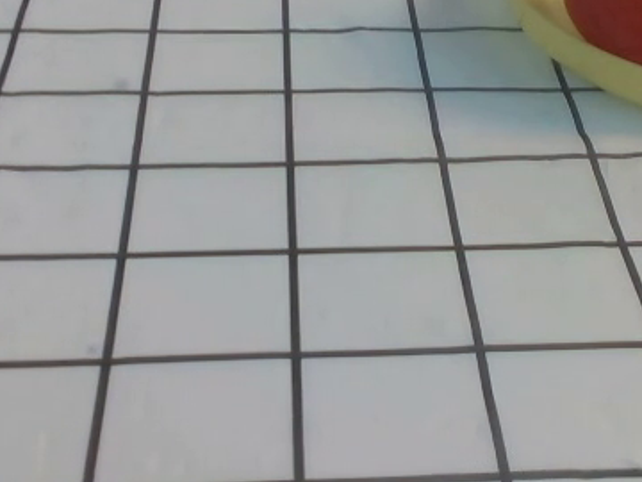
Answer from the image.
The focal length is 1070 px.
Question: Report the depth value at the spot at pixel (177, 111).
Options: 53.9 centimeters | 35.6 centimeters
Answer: 35.6 centimeters

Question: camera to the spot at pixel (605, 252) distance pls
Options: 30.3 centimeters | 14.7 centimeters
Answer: 30.3 centimeters

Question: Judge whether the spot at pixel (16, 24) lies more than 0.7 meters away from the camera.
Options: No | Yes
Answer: No

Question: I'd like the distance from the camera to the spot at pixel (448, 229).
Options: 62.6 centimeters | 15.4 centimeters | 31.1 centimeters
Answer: 31.1 centimeters

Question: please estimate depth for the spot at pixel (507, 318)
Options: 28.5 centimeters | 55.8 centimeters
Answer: 28.5 centimeters

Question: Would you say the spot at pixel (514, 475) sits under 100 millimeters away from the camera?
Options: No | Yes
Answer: No

